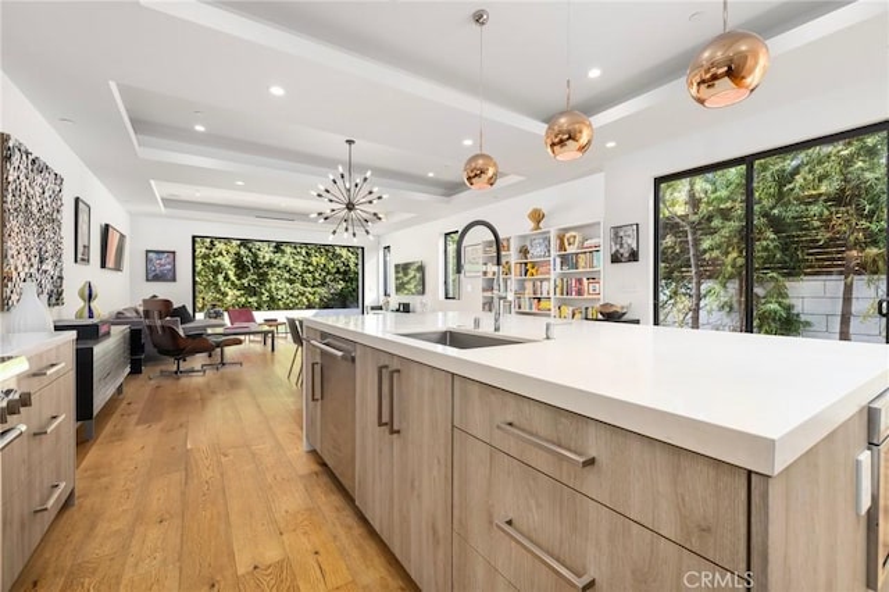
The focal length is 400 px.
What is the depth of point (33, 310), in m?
2.16
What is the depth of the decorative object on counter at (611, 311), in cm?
467.6
